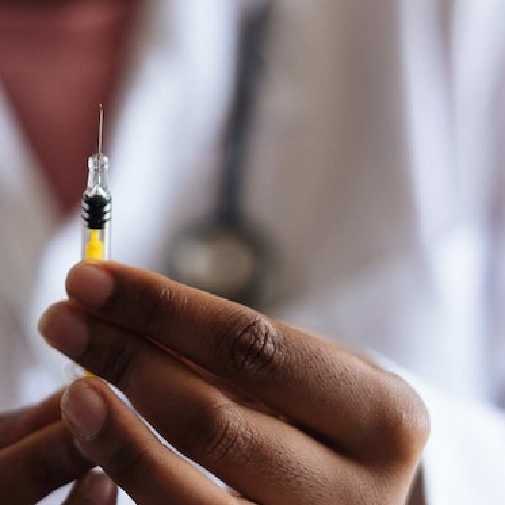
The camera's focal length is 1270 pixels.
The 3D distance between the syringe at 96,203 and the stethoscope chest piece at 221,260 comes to 8 in.
